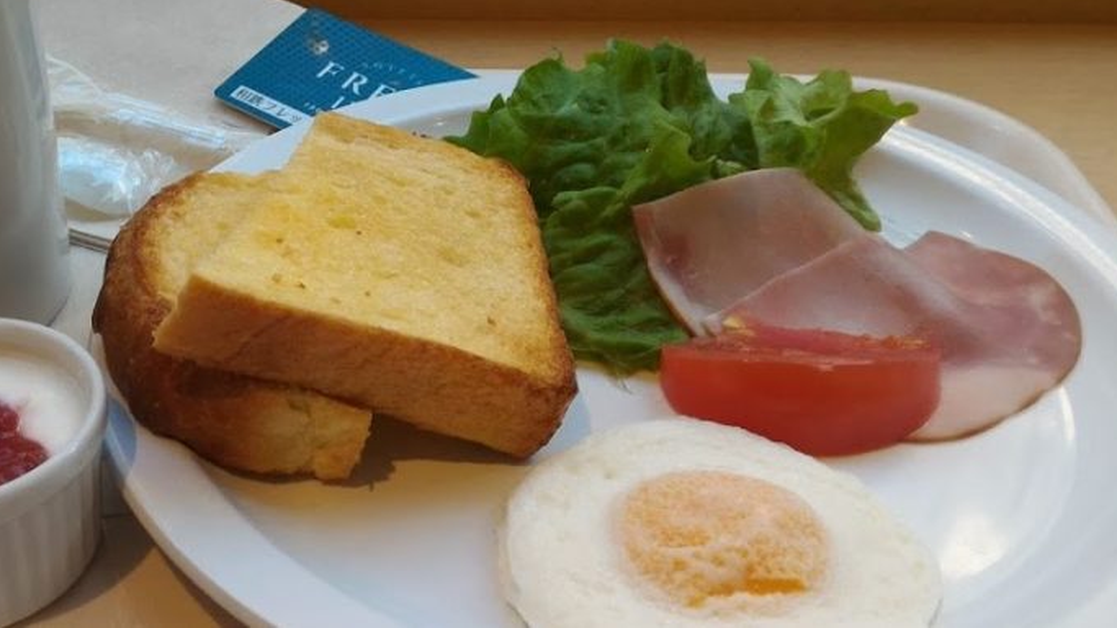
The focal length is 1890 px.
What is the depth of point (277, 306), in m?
0.364
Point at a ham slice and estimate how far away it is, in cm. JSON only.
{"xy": [867, 291], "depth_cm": 43.0}
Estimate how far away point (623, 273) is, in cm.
45.3
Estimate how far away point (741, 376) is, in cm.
39.8
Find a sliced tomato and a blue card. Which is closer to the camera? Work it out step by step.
Sliced tomato: pixel (805, 385), depth ≈ 39.4 cm
Blue card: pixel (327, 72), depth ≈ 54.6 cm
Compare the depths: 39.4 < 54.6
Closer: sliced tomato
